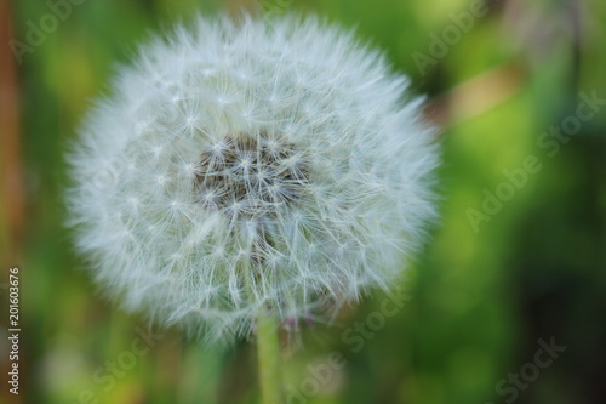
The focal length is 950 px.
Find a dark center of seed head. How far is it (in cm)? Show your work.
Pixel: (250, 175)
Edge pixels: (194, 180), (309, 169)
Size in the image = √((309 − 194)² + (180 − 169)²) = 116 px
Actual size ≈ 1.4 cm
Distance = focal length × actual size / size in the image = 950 × 1.4 / 116 = 11.5 cm
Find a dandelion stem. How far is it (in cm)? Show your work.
Pixel: (269, 359)
Edge pixels: (266, 311), (273, 403)
Size in the image = √((273 − 266)² + (403 − 311)²) = 92 px
Actual size ≈ 1.1 cm
Distance = focal length × actual size / size in the image = 950 × 1.1 / 92 = 11.4 cm
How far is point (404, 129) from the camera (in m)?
0.124
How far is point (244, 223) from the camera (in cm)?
11.3
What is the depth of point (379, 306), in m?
0.155
